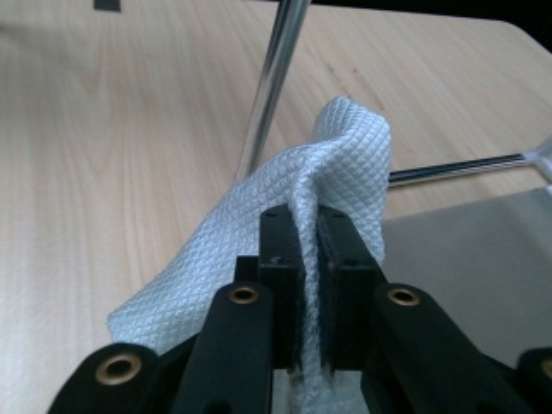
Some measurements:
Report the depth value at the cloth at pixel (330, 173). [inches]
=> about 4.1 inches
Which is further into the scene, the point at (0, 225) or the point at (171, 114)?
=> the point at (171, 114)
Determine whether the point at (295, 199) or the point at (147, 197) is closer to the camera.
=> the point at (295, 199)
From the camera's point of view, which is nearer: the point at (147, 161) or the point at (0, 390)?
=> the point at (0, 390)
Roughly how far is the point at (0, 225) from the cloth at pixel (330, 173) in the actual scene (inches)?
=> about 6.5 inches
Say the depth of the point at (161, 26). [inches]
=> about 12.2 inches
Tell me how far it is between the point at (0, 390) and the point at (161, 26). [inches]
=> about 11.0 inches
